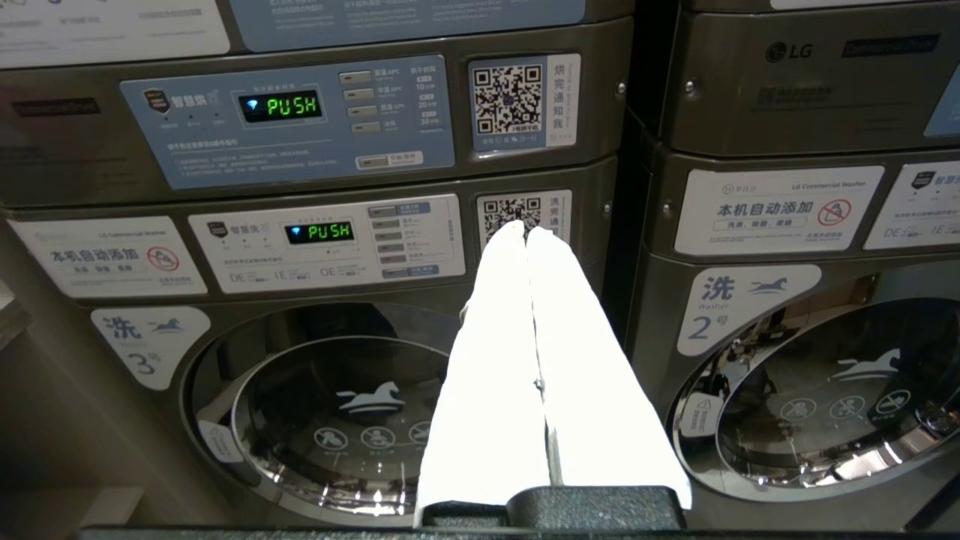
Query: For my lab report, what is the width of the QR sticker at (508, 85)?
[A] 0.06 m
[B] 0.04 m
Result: [A]
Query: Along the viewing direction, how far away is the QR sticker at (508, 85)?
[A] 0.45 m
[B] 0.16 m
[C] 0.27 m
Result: [A]
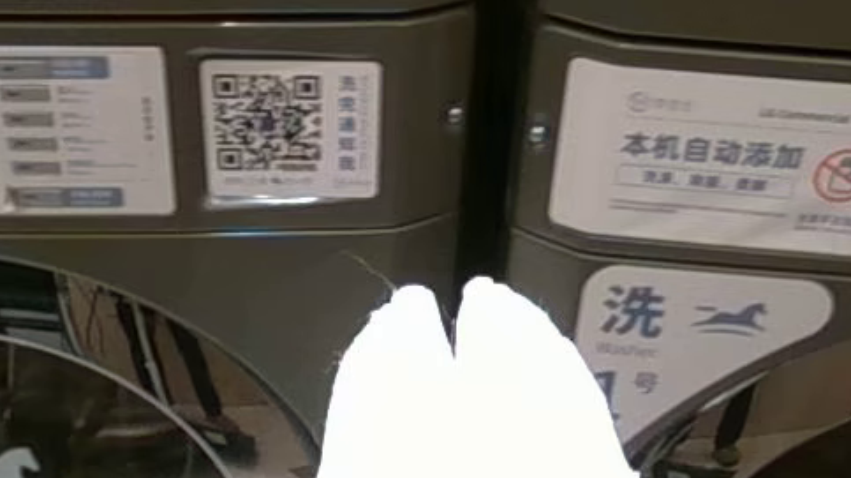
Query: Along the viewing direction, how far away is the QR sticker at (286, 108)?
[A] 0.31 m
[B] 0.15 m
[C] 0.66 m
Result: [C]
